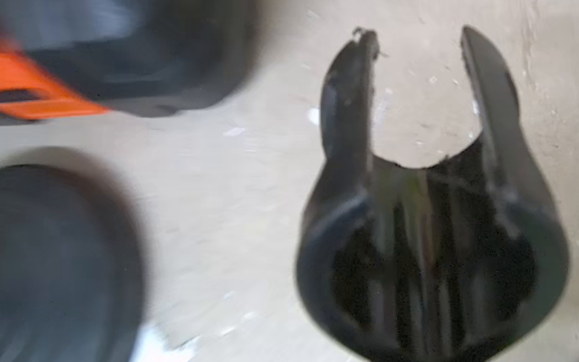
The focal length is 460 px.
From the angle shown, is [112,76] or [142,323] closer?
[112,76]

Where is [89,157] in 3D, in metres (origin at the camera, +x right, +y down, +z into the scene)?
(-0.086, -0.011, 0.240)

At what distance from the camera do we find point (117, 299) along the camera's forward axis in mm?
203

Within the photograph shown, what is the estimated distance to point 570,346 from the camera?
0.15 m

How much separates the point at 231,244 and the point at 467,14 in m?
0.14

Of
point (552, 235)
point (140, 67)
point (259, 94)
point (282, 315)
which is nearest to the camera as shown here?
point (552, 235)

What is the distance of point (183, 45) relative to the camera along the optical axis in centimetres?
16.8

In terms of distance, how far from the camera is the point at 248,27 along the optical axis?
0.632 ft

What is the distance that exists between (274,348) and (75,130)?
134 mm

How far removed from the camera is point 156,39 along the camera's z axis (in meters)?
0.16

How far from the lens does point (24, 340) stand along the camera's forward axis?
0.20m

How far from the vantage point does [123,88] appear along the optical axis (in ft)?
0.61

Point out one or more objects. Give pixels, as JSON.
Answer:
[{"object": "U-shaped microphone clip", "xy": [431, 222]}]

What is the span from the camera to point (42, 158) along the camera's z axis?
0.25 m

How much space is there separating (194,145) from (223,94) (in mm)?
32

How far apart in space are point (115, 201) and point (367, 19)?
0.437ft

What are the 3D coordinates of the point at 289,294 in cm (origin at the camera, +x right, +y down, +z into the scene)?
(0.2, 4.2, 19.6)

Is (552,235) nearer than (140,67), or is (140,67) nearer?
(552,235)
